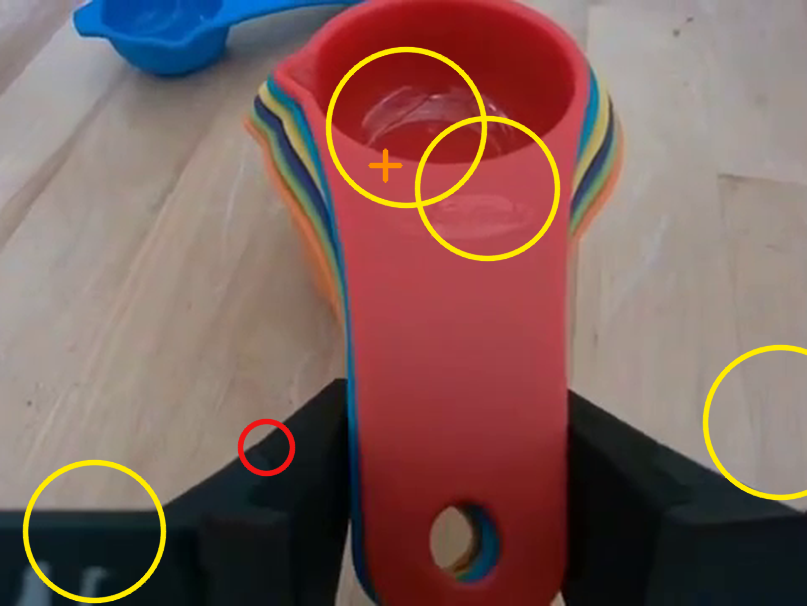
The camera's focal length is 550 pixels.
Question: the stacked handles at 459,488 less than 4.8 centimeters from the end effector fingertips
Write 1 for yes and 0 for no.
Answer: 1

